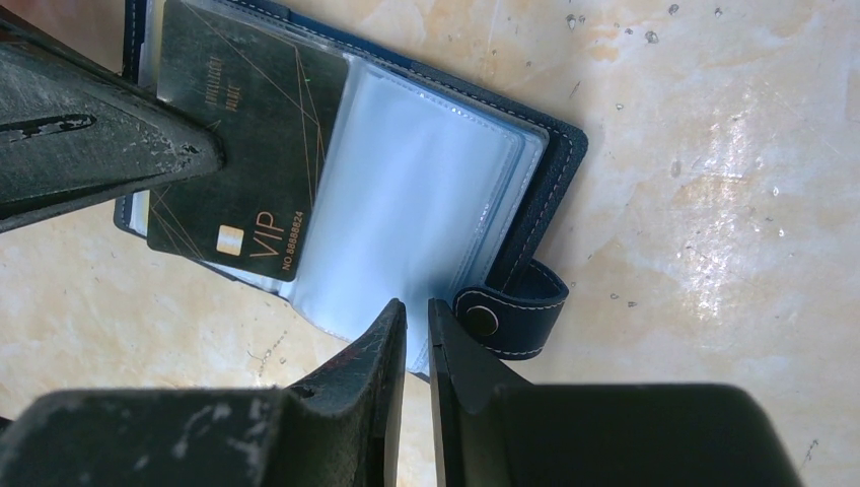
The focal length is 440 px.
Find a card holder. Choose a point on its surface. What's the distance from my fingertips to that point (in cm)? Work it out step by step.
Where the fingertips would meet: at (418, 307), depth ≈ 14.9 cm
Card holder: at (396, 276), depth ≈ 15.0 cm
Forward = object depth - fingertip depth = 15.0 - 14.9 = 0.1 cm
Right of the fingertips ≈ -0.8 cm
Down from the fingertips ≈ -1.0 cm
Total distance = √(forward² + right² + down²) = √(0.1² + (-0.8)² + (-1.0)²) = 1.3 cm
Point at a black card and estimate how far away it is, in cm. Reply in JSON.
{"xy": [252, 81], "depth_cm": 13.6}
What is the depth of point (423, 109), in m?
0.130
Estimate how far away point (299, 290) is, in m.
0.167
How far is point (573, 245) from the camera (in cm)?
13.7
